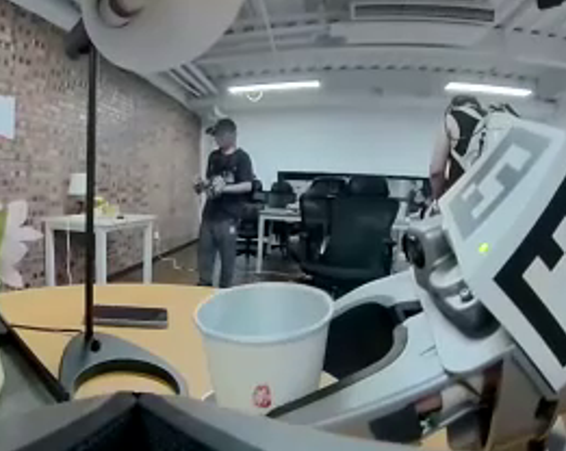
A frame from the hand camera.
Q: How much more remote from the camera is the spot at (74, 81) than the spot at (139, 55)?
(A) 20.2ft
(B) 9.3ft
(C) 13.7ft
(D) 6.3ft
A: (D)
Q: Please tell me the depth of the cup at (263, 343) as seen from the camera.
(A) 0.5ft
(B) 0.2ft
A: (A)
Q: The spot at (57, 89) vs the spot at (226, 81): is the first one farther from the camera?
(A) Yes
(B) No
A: (B)
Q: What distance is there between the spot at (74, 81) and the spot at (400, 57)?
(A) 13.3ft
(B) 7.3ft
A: (A)
